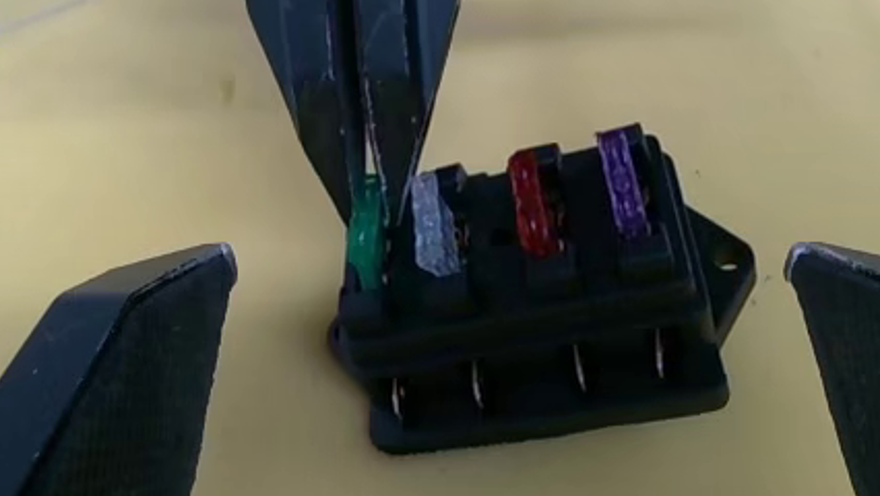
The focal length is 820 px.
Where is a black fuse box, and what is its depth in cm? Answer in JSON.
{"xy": [515, 348], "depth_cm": 13.4}
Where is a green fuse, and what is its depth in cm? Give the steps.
Location: (364, 228)
Edges: (365, 178), (365, 288)
Size in the image = 288 - 178 = 110 px
Real size ≈ 1.9 cm
Distance = focal length × real size / size in the image = 820 × 1.9 / 110 = 14.2 cm
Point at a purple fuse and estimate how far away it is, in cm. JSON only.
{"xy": [612, 145], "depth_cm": 14.3}
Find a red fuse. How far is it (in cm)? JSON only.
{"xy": [540, 238], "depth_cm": 13.5}
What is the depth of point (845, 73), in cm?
19.9
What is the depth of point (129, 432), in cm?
7.2
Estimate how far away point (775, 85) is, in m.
0.20
